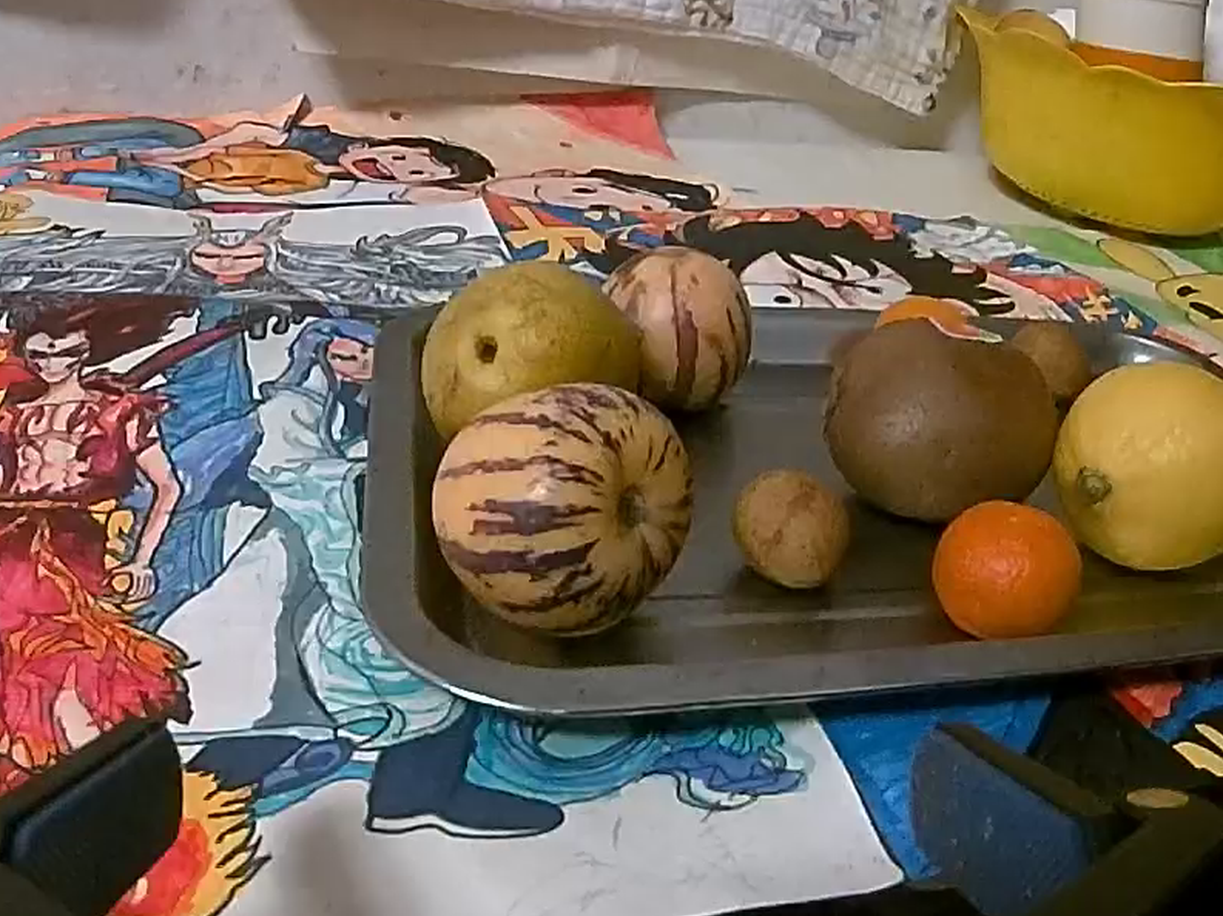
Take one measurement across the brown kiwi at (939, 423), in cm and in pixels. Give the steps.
Physical size ≈ 4.7 cm
Edges: (914, 518), (962, 338)
Size in the image = √((962 - 914)² + (518 - 338)²) = 186 px
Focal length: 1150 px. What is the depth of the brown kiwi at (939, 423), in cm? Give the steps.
Depth = focal length · physical size / size in the image = 1150 · 4.7 / 186 = 29.1 cm
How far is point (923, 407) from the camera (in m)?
0.270
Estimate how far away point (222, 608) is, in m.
0.245
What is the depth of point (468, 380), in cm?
27.0
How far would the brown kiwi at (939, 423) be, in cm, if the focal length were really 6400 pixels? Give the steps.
Depth = focal length · physical size / size in the image = 6400 · 4.7 / 186 = 161.7 cm
